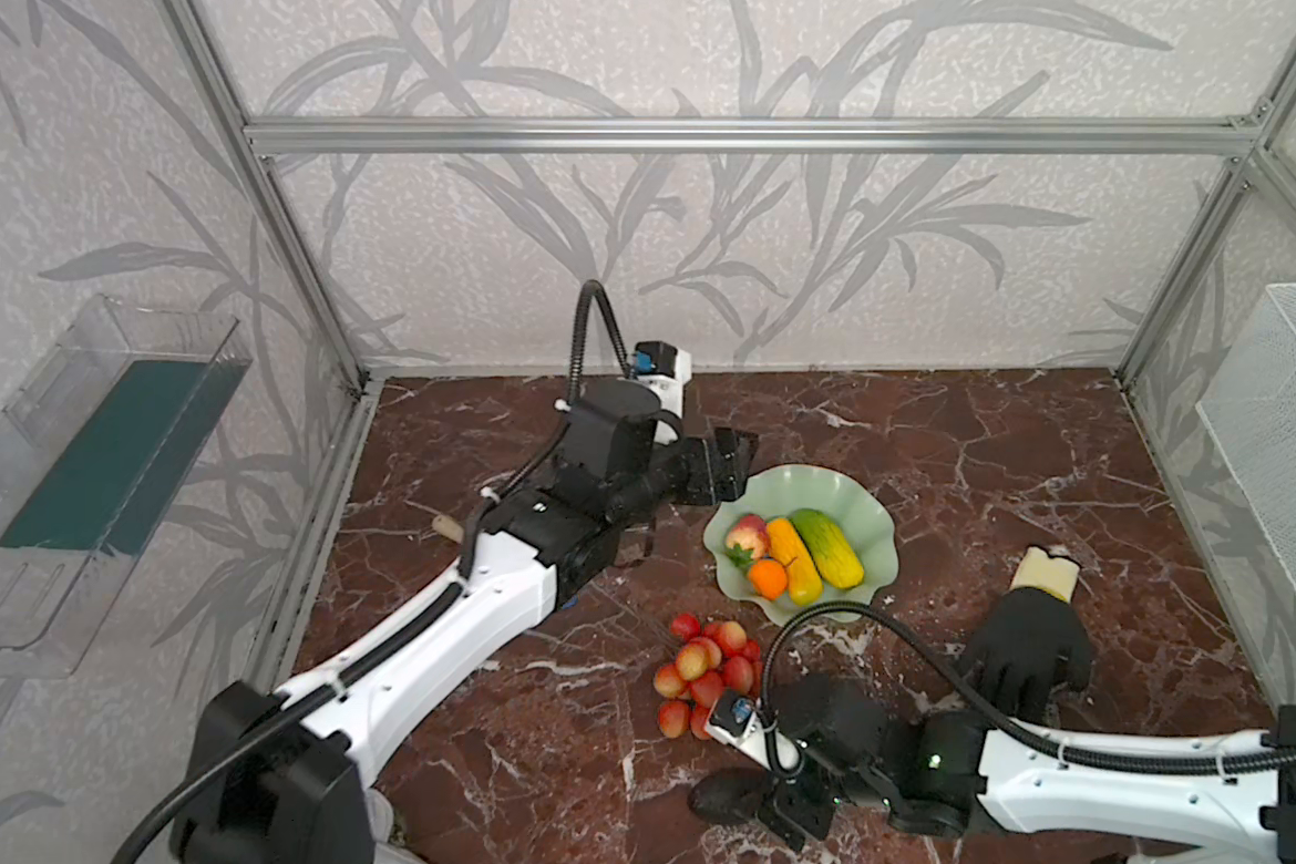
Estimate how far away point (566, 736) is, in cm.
89.0
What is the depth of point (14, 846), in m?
0.672
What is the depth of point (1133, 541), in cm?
105.7
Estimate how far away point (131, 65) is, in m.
0.802
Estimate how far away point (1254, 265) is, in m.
1.017
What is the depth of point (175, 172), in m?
0.870
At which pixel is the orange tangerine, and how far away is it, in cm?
(767, 577), 97.5 cm
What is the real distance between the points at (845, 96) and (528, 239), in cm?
44.5
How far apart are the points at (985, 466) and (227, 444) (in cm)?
97.1
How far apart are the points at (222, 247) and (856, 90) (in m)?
0.761
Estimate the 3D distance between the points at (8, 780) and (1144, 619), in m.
1.147
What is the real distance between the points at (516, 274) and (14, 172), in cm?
56.0
